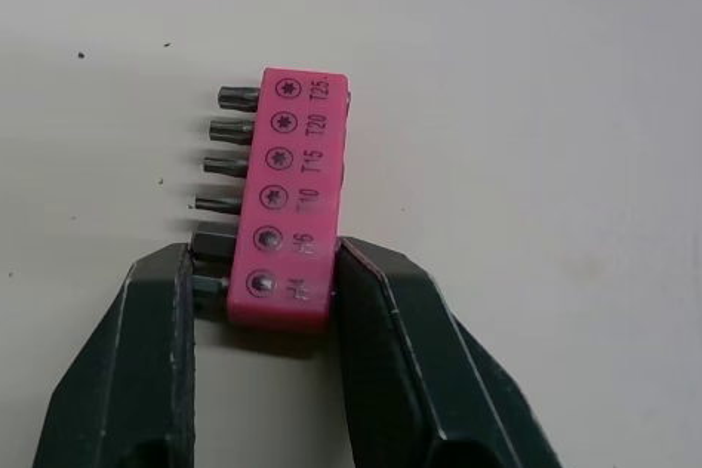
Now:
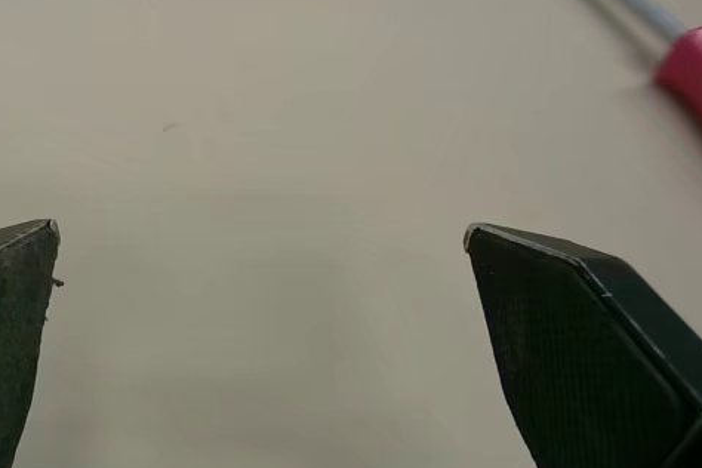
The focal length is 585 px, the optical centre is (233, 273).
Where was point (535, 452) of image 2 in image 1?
on the gripper
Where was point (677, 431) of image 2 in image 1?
on the gripper
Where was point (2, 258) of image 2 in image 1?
on the gripper
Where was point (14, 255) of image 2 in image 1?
on the gripper
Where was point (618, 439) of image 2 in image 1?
on the gripper
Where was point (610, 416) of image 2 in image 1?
on the gripper
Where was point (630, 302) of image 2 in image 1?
on the gripper
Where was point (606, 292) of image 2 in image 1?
on the gripper
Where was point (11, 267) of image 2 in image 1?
on the gripper
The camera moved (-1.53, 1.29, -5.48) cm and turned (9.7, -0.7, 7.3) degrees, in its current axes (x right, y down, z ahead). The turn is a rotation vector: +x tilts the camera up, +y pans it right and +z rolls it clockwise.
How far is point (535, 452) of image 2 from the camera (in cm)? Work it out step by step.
Same point in image 1: it moves with the camera, so can't triangulate
Depth by eye ≈ 7.8 cm
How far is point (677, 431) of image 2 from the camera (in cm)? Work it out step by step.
Same point in image 1: it moves with the camera, so can't triangulate
Depth by eye ≈ 5.6 cm
